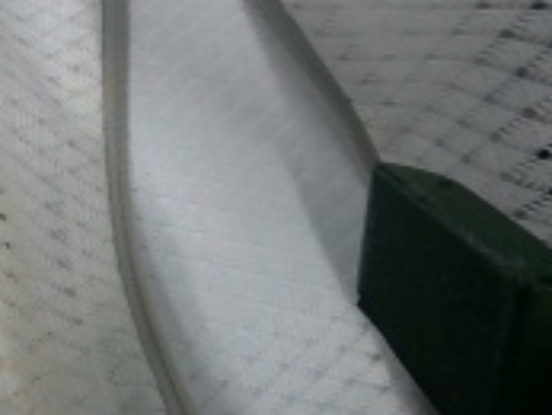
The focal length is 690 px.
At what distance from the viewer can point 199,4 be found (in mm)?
168

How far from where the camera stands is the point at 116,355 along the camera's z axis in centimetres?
15.1

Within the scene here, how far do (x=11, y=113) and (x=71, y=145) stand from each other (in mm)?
17

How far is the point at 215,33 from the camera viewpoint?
168mm

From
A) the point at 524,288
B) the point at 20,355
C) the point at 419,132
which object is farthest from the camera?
the point at 419,132

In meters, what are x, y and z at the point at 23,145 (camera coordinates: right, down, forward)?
(-0.059, -0.014, 0.154)

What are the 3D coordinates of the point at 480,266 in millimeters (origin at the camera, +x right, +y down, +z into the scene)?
(22, 6, 85)

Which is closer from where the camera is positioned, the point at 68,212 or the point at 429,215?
the point at 429,215

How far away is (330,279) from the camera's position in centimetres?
15.4

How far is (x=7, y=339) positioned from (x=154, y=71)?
0.234 ft

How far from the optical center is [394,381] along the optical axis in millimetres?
146

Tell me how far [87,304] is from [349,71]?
85mm

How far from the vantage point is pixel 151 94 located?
0.162 meters

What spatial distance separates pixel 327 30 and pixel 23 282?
0.095 m

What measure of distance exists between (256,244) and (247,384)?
0.030m

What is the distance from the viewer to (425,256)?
0.094 metres

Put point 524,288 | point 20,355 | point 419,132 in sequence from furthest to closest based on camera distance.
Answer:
1. point 419,132
2. point 20,355
3. point 524,288

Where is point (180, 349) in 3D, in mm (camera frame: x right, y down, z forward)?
(-21, 31, 153)

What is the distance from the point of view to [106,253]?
0.505 ft

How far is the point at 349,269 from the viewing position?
6.08 inches

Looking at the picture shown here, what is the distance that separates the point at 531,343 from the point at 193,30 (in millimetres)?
114

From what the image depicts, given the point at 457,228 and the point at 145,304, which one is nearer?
the point at 457,228

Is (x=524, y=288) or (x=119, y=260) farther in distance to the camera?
(x=119, y=260)
